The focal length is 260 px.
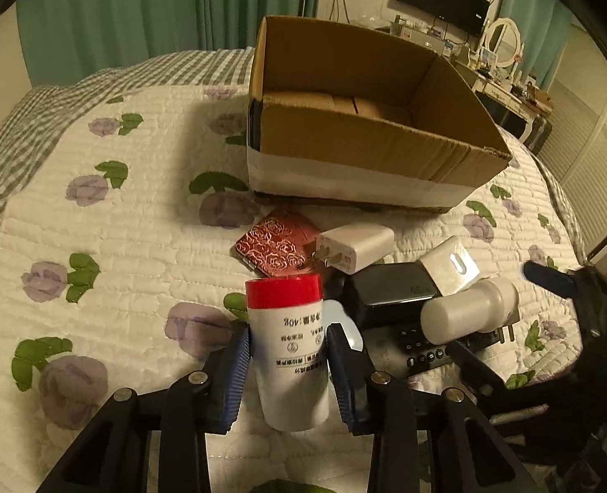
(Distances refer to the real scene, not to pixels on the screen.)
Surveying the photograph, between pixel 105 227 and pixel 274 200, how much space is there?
145 millimetres

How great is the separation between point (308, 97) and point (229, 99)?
9.9 centimetres

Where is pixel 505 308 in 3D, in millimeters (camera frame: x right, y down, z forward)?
(155, 43, 145)

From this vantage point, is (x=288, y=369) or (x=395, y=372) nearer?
(x=288, y=369)

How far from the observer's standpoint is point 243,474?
7.6cm

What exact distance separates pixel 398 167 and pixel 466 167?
0.198 feet

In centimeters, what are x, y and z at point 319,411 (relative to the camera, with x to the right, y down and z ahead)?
(0.8, 7.6, 10.1)

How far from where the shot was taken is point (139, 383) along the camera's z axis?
9.3cm

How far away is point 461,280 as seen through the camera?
0.187 metres

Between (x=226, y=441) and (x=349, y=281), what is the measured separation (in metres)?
0.129

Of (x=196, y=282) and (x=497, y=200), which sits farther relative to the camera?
(x=497, y=200)

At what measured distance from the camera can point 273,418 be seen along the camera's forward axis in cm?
9.9

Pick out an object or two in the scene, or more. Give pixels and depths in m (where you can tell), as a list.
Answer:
- red patterned case [276,243]: 0.193 m
- red cap [283,292]: 0.099 m
- white floral quilt [111,238]: 0.155 m
- wall television [443,0]
- black case [389,289]: 0.172 m
- open cardboard box [363,147]: 0.150 m

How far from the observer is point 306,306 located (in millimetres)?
101

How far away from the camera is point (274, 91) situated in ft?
0.918

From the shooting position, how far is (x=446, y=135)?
243 mm

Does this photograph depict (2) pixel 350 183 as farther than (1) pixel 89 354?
Yes

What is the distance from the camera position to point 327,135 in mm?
141
